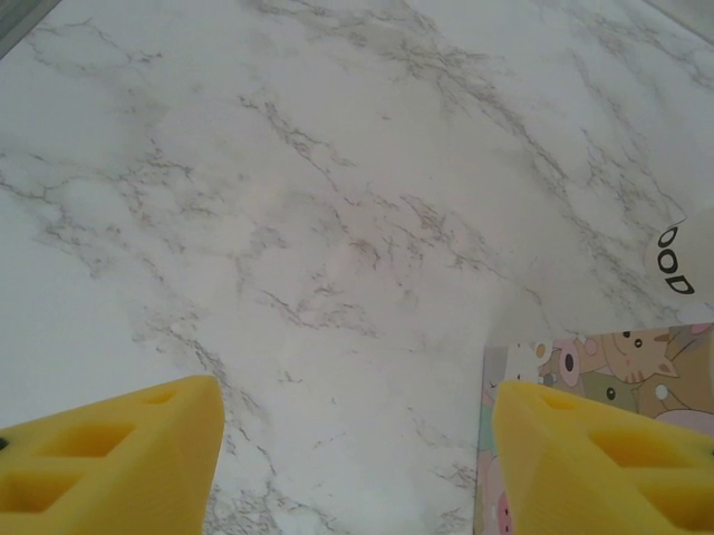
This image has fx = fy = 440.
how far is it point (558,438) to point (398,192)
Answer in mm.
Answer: Roughly 272 millimeters.
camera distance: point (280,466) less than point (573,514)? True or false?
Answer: False.
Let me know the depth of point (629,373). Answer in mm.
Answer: Roughly 178 millimeters.
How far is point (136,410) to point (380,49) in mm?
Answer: Roughly 351 millimeters.
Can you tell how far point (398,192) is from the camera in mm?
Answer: Roughly 327 millimeters.
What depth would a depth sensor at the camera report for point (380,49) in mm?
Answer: Roughly 355 millimeters.
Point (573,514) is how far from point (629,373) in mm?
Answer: Roughly 143 millimeters.
